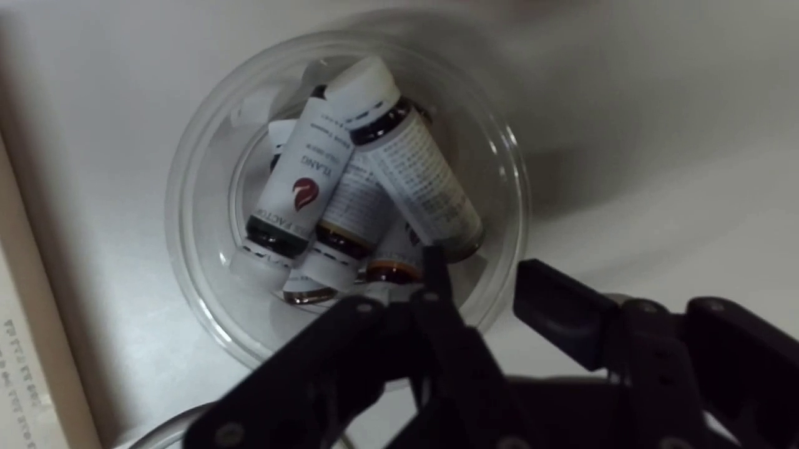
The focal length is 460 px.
**Question:** Give me the width of the small bottle near (381, 119), please. Use meters. Roughly is fine.
**Answer:** Around 0.02m

**Question:** How far are the small bottle near (381, 119) and the bowl near (220, 164) from each other in meters? Roughly is fine.
**Answer:** Around 0.09m

**Question:** Along whichever side is longest, how long is the small bottle near (381, 119) in meters? Roughly is fine.
**Answer:** Around 0.08m

